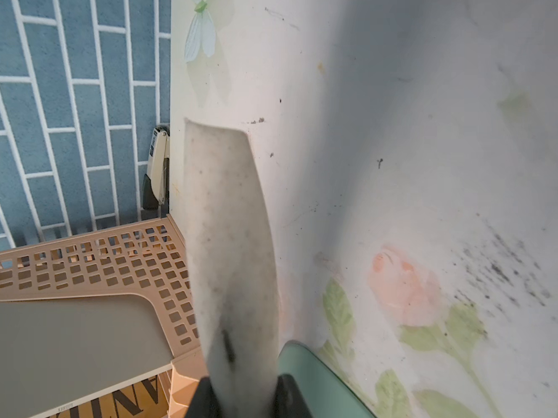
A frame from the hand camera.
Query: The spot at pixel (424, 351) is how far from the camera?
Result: 18.8cm
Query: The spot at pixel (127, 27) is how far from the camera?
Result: 37.0cm
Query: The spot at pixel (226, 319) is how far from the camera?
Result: 7.2cm
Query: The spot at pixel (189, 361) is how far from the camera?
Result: 31.7cm
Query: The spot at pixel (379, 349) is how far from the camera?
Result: 21.2cm
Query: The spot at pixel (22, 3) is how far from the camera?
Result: 29.1cm
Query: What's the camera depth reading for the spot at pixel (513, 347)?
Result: 15.4cm
